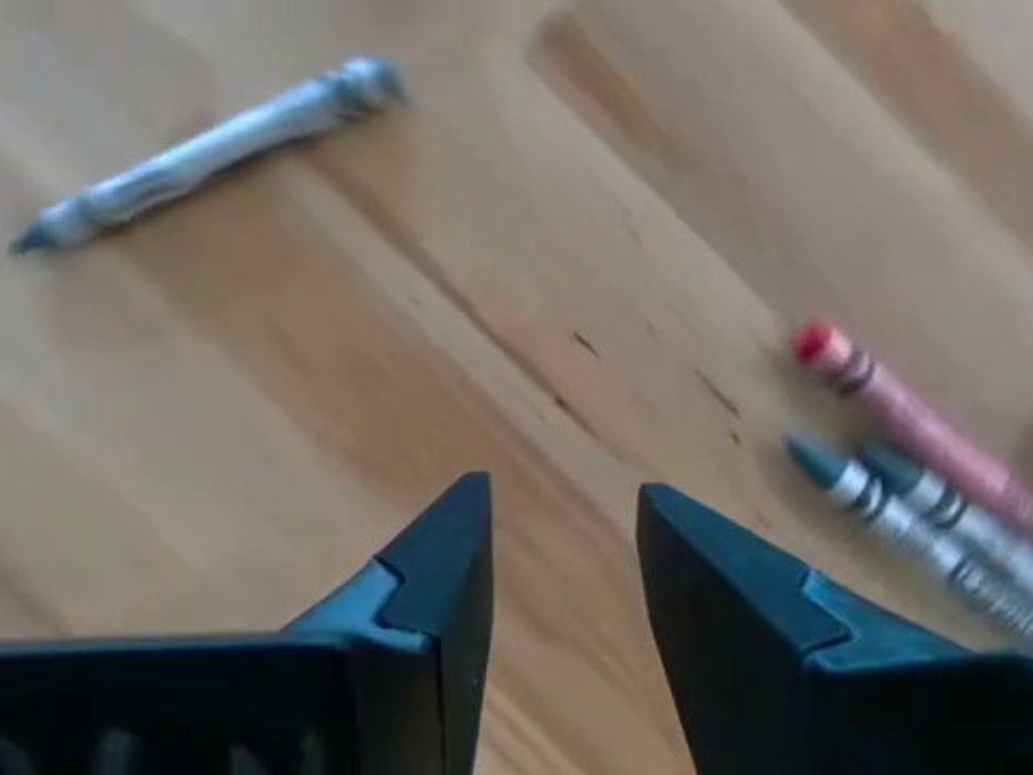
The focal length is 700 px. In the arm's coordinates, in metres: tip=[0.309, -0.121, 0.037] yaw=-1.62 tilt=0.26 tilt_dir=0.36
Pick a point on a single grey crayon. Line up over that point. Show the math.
Single grey crayon: at (207, 149)
Spot straight below the gripper: (586, 448)
Error right in the picture ≈ -0.079 m
Error up in the picture ≈ 0.063 m
Picture right, in the arm's axes = (cos(yaw), sin(yaw)) = (cos(-1.62), sin(-1.62)) = (-0.049, -0.999)
Picture up, in the arm's axes = (-sin(yaw), cos(yaw)) = (0.999, -0.049)
Move = error right × picture right + error up × picture up = -0.079 × (-0.049, -0.999) + 0.063 × (0.999, -0.049) = (0.067, 0.076) m
New position = tip + move = (0.309, -0.121) + (0.067, 0.076) = (0.376, -0.045) m
Length of the move = √(0.067² + 0.076²) = 0.101 m
Already lined up (within 0.02 m)? 0.101 ≥ 0.02, so no
